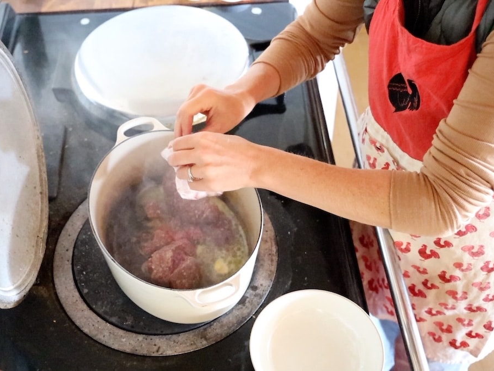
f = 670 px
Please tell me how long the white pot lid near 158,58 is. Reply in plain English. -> Along its longest axis, the white pot lid near 158,58 measures 31 cm.
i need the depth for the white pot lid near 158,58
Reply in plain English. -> From the lens, the white pot lid near 158,58 is about 122 cm away.
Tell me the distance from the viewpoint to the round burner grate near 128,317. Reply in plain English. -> In this image, the depth of the round burner grate near 128,317 is roughly 95 cm.
